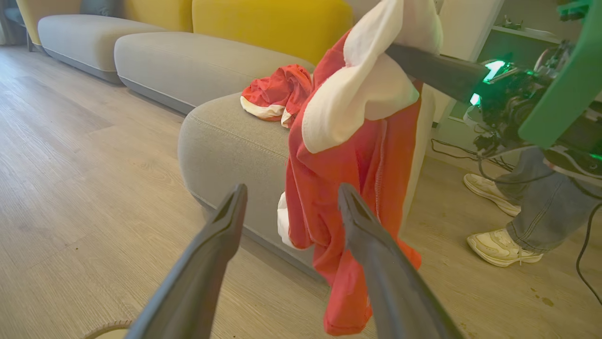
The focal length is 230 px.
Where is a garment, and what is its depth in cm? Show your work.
Location: (274, 95)
Endpoints: (261, 118), (293, 64)
Span in pixels = sqrt((293 - 261)^2 + (118 - 64)^2) = 63 px
True span: about 13.8 cm
Depth = focal length * true span / span in pixels = 230 * 13.8 / 63 = 50.4 cm
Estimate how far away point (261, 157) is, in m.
0.475
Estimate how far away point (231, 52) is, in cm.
117.2
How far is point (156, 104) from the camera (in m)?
1.398
